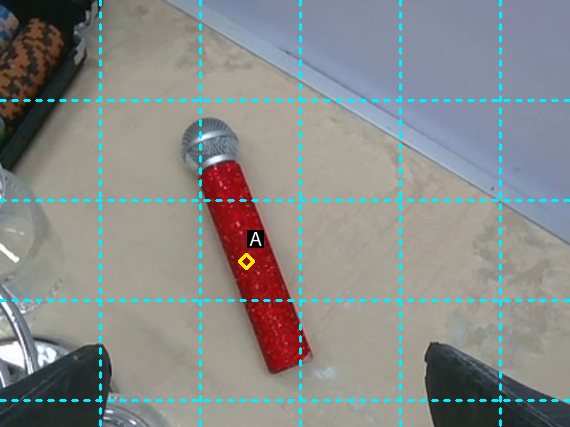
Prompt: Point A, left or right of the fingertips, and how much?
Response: left: 1.9cm

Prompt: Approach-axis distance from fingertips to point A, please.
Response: around 23.0cm

